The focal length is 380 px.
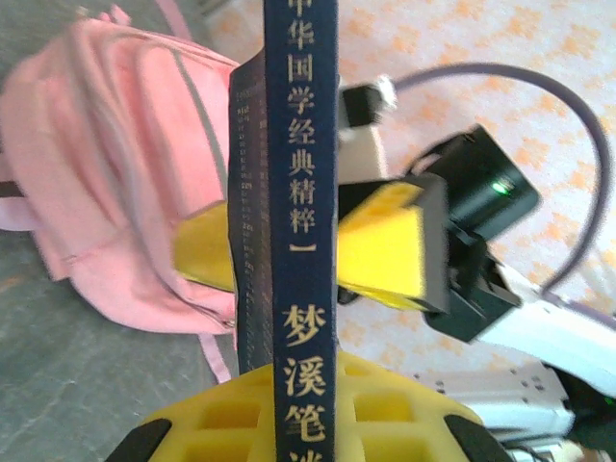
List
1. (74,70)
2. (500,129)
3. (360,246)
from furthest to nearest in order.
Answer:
(500,129) > (74,70) > (360,246)

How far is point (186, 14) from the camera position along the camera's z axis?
699 mm

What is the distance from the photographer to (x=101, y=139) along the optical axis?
285 millimetres

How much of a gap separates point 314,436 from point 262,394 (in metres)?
0.02

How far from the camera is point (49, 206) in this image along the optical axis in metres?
0.27

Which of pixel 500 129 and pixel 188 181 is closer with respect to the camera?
pixel 188 181

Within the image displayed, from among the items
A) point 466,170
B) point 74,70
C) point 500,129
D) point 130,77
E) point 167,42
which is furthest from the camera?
point 500,129

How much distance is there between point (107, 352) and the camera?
1.031 feet

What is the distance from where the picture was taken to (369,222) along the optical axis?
13.9cm

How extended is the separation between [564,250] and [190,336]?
0.63 metres

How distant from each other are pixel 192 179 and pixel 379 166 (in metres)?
0.20

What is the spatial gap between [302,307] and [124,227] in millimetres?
280

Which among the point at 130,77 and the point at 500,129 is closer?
the point at 130,77

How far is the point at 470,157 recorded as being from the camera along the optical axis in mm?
248

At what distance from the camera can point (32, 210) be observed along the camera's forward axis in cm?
27.7

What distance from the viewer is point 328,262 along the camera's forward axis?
53mm

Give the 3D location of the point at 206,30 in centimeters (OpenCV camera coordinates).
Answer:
(-19.6, -40.8, 76.0)

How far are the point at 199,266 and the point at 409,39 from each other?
2.214 ft

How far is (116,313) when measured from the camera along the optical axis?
0.31m

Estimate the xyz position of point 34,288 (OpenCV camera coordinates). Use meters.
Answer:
(-0.201, 0.042, 0.280)

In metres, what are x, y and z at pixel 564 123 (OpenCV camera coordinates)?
(0.442, -0.183, 0.634)

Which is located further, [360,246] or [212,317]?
[212,317]

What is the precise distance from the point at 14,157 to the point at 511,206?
1.144 ft
